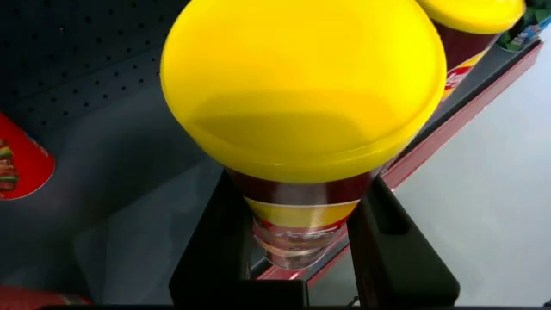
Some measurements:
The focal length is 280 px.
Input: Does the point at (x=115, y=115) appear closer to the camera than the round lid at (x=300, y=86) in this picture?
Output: Nope
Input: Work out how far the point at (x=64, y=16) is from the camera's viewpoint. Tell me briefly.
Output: 29.0 centimeters or so.
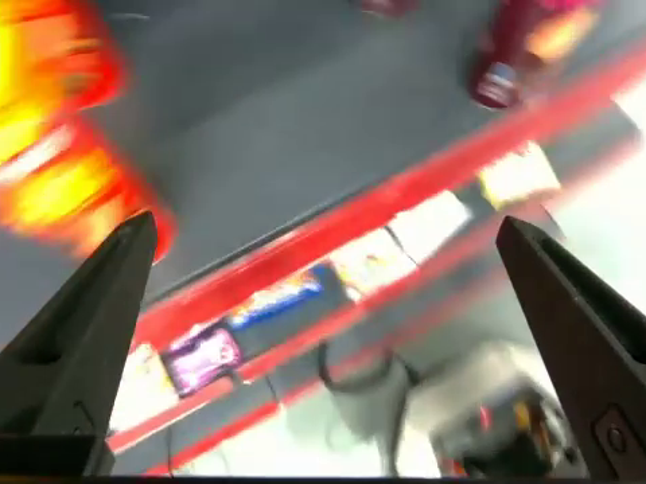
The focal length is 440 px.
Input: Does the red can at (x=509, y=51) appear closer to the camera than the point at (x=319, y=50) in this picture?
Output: Yep
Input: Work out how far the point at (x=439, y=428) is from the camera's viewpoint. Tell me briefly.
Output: 103.5 centimeters or so.
